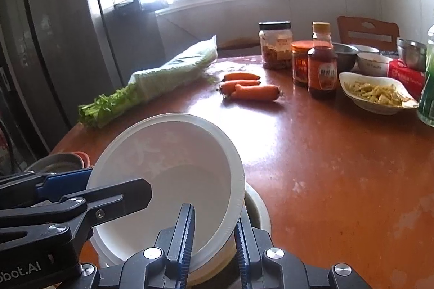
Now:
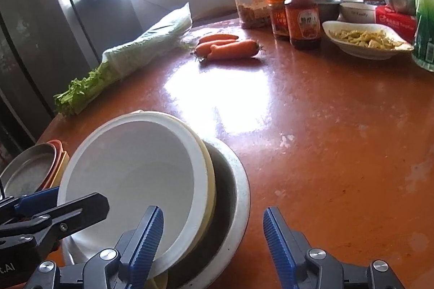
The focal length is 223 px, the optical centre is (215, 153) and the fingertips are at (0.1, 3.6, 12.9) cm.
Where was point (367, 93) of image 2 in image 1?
[371, 147]
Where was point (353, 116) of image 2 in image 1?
[356, 169]
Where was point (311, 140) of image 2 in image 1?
[319, 188]
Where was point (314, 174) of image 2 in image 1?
[319, 217]
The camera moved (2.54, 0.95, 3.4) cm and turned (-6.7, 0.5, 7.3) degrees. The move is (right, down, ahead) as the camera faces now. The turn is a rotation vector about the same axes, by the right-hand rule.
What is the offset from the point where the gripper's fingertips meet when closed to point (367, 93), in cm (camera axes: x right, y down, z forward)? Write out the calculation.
In image 1: (371, 147)
Lens distortion: too large to triangulate
Depth ~ 22.6 cm
Right of the camera ~ 19.1 cm
Down from the camera ~ -7.6 cm
From the fingertips = (right, down, depth) - fingertips = (19.1, -7.6, 22.6) - (0.1, 3.6, 12.9) = (19.0, -11.2, 9.7) cm
Would closing now pinch that exact spot? no
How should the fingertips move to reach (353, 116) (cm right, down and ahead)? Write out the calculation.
In image 1: (356, 169)
Lens distortion: too large to triangulate
Depth ~ 20.6 cm
Right of the camera ~ 14.9 cm
Down from the camera ~ -4.0 cm
From the fingertips = (right, down, depth) - fingertips = (14.9, -4.0, 20.6) - (0.1, 3.6, 12.9) = (14.8, -7.6, 7.7) cm
Would closing now pinch that exact spot? no
